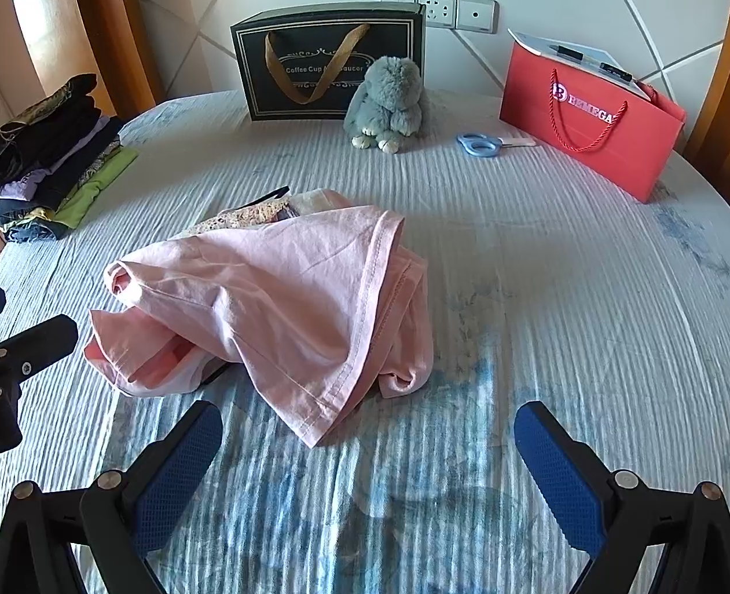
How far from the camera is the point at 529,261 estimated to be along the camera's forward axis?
335 millimetres

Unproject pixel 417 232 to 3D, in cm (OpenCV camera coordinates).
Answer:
(5.5, -6.7, 36.3)

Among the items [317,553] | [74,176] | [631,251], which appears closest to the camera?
[317,553]

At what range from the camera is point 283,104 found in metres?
0.50

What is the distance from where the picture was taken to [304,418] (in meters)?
0.24

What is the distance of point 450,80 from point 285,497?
2.871ft

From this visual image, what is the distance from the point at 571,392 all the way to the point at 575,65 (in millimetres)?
402

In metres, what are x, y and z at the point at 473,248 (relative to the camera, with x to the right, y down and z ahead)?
(0.110, -0.049, 0.348)

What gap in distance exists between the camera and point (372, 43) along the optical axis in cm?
39.6

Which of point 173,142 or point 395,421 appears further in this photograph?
point 173,142

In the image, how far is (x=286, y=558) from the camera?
19.7 cm

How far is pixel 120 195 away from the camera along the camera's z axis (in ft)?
1.48

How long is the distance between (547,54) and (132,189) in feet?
2.10

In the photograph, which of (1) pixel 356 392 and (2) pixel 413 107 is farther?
(2) pixel 413 107

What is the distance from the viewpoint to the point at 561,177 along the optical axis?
42.0cm

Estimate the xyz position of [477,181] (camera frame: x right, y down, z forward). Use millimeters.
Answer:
(140, -143, 411)

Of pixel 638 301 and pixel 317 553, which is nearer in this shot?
pixel 317 553

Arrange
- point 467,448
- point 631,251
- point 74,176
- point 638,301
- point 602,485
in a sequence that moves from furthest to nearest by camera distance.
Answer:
point 74,176 > point 631,251 > point 638,301 > point 467,448 > point 602,485

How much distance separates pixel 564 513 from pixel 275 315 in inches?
8.39

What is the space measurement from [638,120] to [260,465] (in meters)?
0.57

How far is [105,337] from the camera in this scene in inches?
8.58

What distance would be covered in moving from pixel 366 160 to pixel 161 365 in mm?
344

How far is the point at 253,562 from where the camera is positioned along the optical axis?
194 mm
